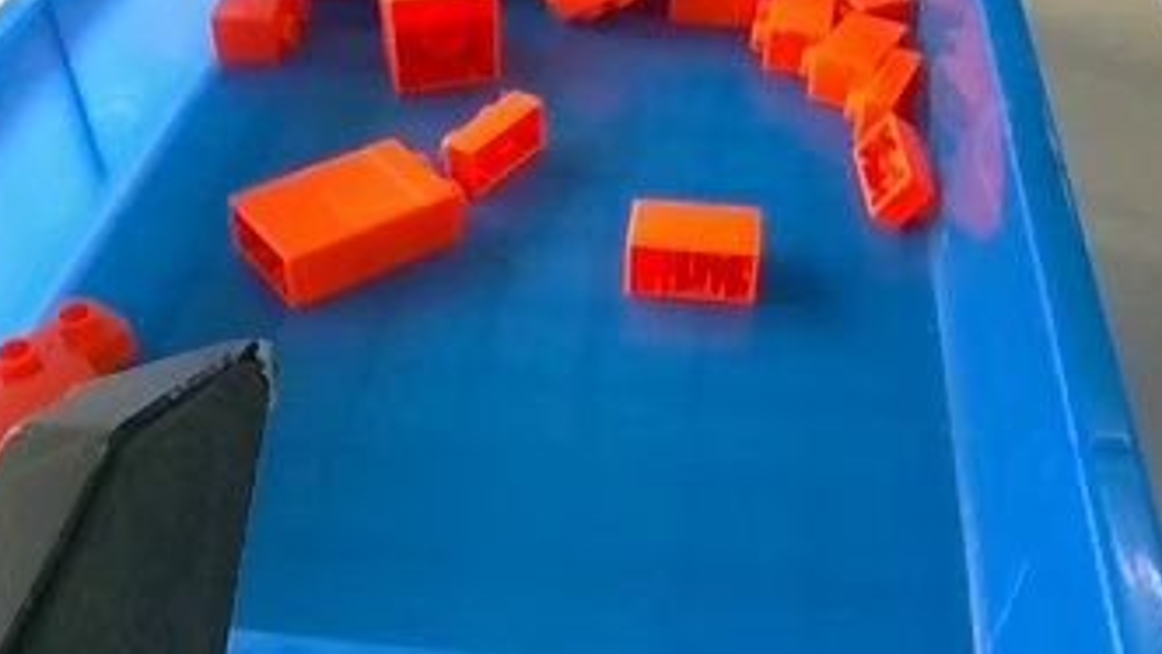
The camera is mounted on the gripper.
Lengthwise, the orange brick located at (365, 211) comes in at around 5 cm.
